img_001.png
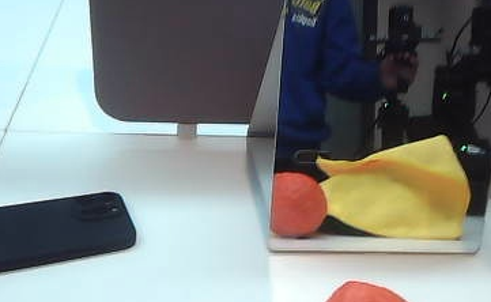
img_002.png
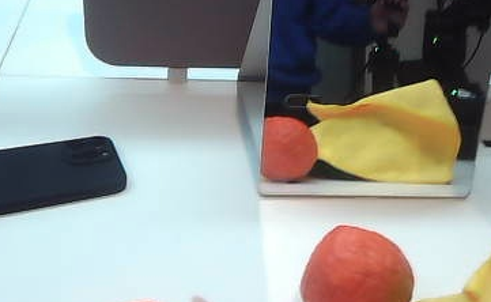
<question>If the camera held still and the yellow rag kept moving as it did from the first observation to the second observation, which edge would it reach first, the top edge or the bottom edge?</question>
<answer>The top edge.</answer>
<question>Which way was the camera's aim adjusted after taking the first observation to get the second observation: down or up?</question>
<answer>Down.</answer>
